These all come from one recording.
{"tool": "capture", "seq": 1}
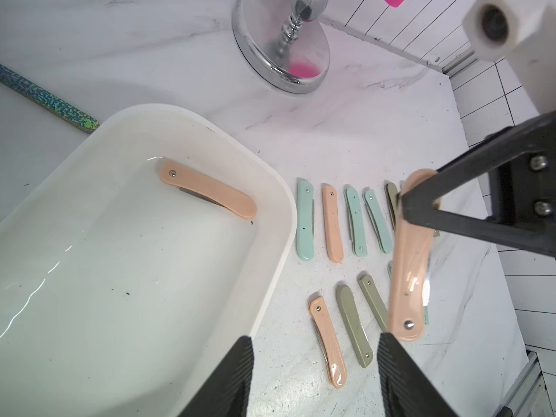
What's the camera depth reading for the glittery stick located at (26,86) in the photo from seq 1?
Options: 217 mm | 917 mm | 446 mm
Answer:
217 mm
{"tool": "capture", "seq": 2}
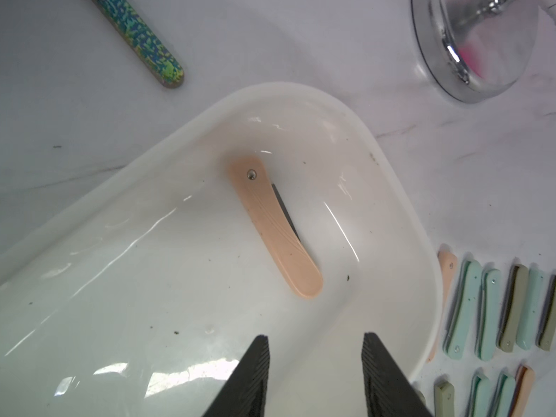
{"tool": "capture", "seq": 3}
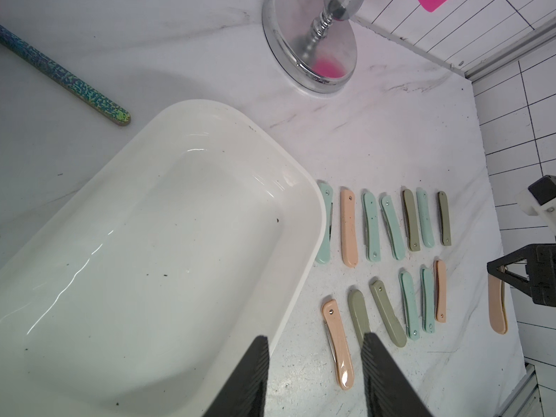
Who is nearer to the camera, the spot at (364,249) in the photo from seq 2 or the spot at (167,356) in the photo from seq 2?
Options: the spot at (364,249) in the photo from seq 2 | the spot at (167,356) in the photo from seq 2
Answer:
the spot at (167,356) in the photo from seq 2
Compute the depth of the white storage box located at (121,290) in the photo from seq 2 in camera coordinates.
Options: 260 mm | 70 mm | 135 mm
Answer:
135 mm
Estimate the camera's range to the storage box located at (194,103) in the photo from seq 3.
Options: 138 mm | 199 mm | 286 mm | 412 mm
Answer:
199 mm
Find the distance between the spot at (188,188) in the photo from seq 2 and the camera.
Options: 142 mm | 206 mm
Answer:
142 mm
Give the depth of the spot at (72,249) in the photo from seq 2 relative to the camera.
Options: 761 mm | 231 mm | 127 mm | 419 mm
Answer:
127 mm
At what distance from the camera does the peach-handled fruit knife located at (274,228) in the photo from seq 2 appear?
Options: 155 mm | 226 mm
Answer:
155 mm
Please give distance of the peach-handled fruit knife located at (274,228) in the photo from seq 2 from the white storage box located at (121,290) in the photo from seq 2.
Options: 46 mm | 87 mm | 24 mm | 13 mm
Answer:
87 mm
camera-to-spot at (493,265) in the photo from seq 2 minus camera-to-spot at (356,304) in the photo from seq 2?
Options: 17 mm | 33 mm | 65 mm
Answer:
65 mm
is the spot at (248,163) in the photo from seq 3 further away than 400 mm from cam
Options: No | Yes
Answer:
No
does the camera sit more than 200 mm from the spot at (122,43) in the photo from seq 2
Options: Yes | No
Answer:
No
